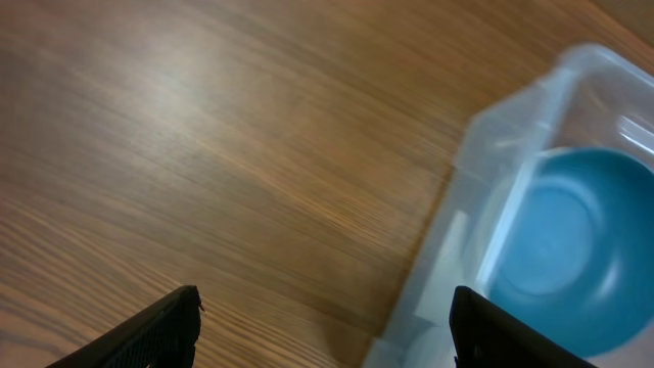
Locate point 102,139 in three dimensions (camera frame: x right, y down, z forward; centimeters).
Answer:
(-21.1, -4.3, 30.8)

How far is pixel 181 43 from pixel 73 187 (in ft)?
0.56

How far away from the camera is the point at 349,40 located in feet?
1.13

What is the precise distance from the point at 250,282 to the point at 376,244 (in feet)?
0.44

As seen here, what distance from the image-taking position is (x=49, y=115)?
0.988ft

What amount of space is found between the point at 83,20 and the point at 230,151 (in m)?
0.18

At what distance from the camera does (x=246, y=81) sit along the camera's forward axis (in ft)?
1.08

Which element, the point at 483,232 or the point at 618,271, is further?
the point at 618,271

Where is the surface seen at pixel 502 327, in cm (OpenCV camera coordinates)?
(3.7, 3.0, 6.9)

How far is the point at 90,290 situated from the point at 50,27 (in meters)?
0.25

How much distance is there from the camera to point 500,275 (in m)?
0.35

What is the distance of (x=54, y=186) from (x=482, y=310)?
14.41 inches

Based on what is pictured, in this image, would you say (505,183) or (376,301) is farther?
(376,301)

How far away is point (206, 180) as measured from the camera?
1.062 ft

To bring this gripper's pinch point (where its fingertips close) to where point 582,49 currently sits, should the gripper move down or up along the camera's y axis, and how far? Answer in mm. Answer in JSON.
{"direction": "up", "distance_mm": 132}

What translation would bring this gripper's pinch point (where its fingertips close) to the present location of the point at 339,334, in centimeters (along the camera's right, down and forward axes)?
(1.3, 12.3, 25.1)

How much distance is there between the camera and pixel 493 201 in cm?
24.0

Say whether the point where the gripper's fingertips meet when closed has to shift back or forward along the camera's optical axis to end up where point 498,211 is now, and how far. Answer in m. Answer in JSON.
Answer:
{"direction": "forward", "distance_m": 0.134}

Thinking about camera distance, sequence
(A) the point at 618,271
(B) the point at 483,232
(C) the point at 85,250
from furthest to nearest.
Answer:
(A) the point at 618,271
(C) the point at 85,250
(B) the point at 483,232

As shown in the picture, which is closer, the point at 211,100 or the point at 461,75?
the point at 211,100

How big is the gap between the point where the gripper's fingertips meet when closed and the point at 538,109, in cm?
22.7

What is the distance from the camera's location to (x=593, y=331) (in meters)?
0.33

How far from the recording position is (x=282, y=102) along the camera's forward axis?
335mm

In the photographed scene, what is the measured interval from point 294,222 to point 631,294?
1.137 ft

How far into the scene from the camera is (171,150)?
0.32 metres

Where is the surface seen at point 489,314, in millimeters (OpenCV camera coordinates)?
(37, 29, 75)

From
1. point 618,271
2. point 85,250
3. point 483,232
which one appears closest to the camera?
point 483,232
